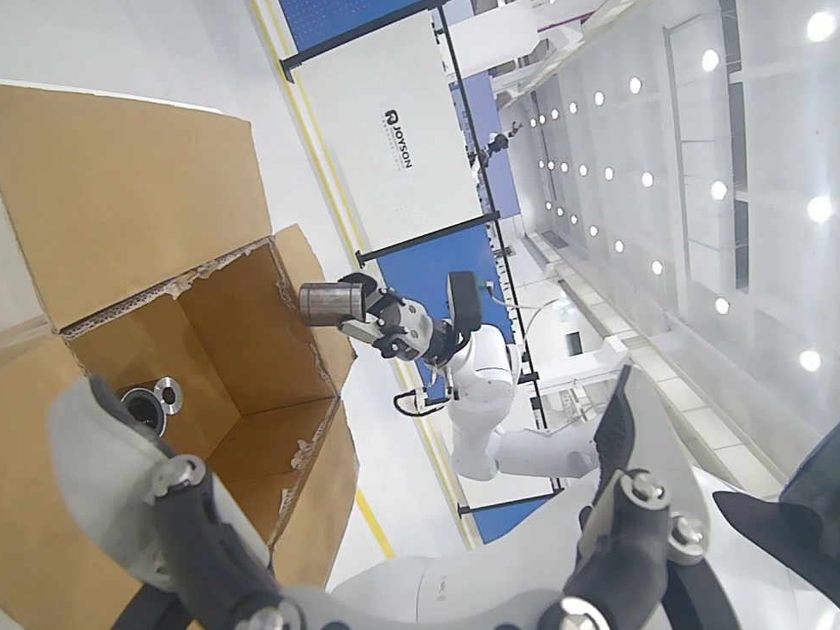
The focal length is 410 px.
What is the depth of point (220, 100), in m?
1.85
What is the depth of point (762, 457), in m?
5.35
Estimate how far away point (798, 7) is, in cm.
361.0
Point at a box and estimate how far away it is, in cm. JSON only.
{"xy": [153, 255], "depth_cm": 27.2}
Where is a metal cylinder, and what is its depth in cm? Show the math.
Location: (324, 302)
Edges: (331, 283), (331, 326)
Apparent span = 326 - 283 = 43 px
Physical span ≈ 4.9 cm
Depth = focal length × physical span / apparent span = 410 × 4.9 / 43 = 46.7 cm
